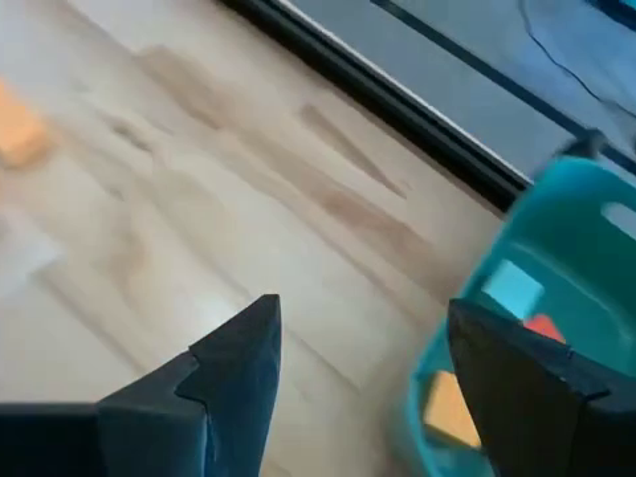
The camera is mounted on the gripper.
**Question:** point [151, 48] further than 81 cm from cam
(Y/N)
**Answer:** N

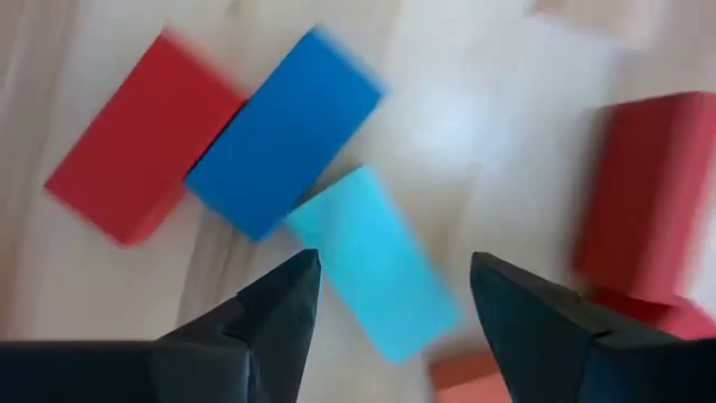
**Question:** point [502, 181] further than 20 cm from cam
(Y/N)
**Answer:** N

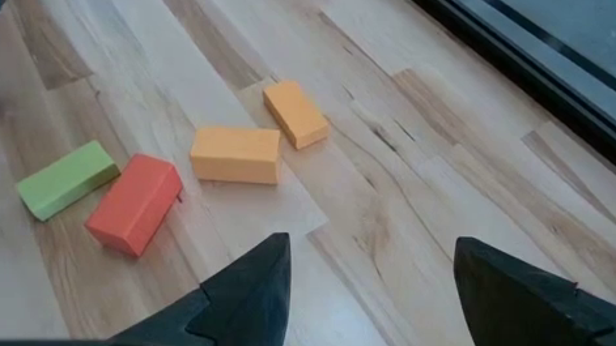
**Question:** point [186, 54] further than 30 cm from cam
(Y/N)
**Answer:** Y

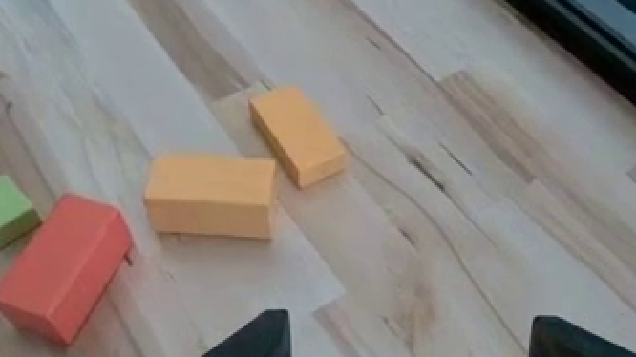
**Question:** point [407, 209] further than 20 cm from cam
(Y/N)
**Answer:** Y

